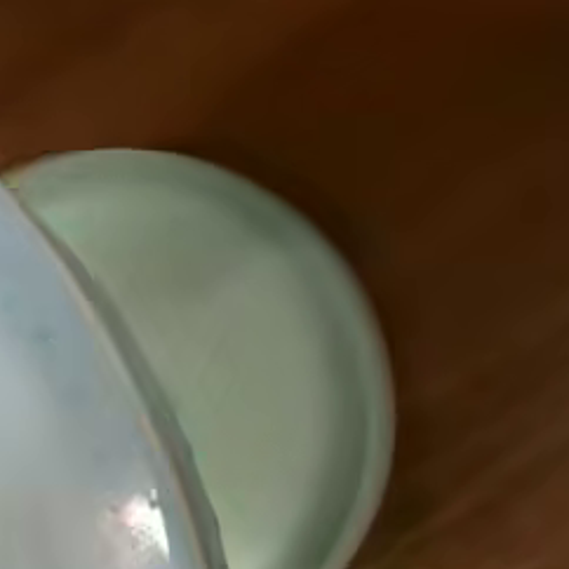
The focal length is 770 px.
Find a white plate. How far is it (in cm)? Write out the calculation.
Location: (226, 280)
Edges: (139, 152), (351, 553)
Size in the image = √((351 - 139)² + (553 - 152)²) = 454 px
Actual size ≈ 16.8 cm
Distance = focal length × actual size / size in the image = 770 × 16.8 / 454 = 28.5 cm
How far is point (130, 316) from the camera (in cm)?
28.6
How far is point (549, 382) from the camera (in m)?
0.270
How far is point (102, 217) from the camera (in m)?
0.280
